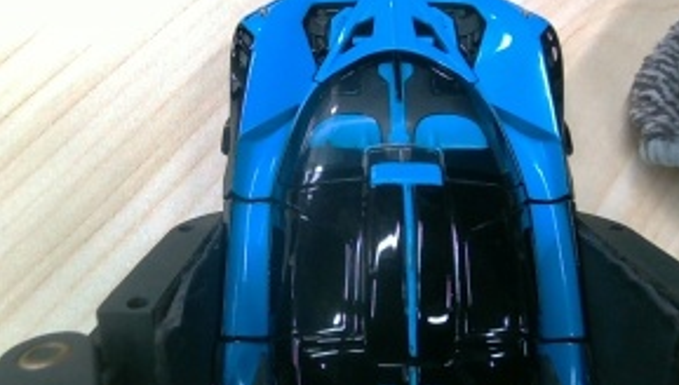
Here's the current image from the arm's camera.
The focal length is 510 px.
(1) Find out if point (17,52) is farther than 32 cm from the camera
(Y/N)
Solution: N.
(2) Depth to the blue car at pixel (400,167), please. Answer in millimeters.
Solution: Approximately 83 mm.
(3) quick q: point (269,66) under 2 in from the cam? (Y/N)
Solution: N.
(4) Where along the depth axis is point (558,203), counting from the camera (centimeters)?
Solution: Approximately 8.3 cm.
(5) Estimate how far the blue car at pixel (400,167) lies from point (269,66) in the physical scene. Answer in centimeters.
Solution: Approximately 3.1 cm.
